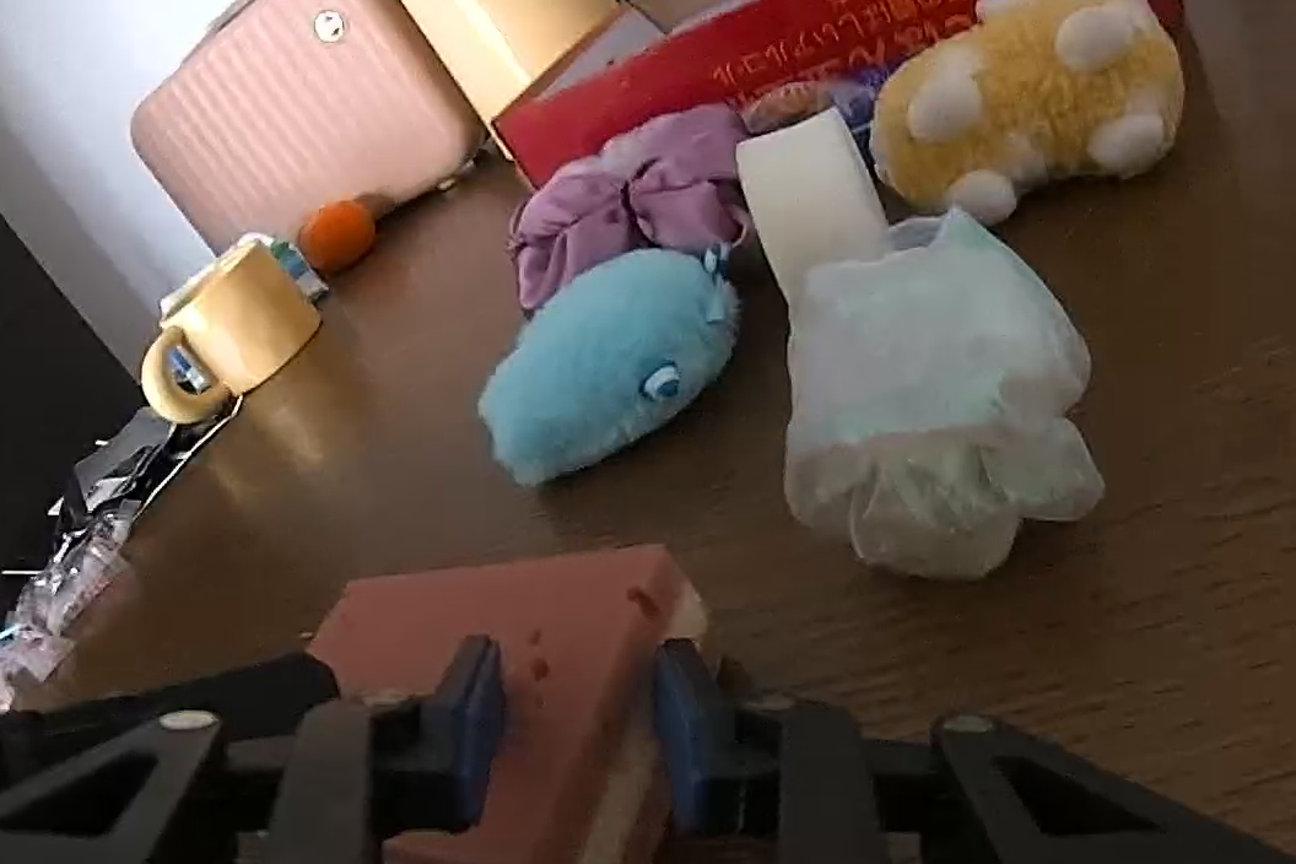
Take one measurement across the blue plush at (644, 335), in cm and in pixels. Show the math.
True size ≈ 8.6 cm
Edge pixels: (489, 428), (730, 285)
Size in the image = √((730 - 489)² + (428 - 285)²) = 280 px
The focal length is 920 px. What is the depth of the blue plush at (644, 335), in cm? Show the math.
Depth = focal length · true size / size in the image = 920 · 8.6 / 280 = 28.3 cm
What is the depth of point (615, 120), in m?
0.415
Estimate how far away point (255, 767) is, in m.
0.094
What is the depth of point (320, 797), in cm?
8.1
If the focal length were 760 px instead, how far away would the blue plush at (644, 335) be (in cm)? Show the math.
Depth = focal length · true size / size in the image = 760 · 8.6 / 280 = 23.3 cm
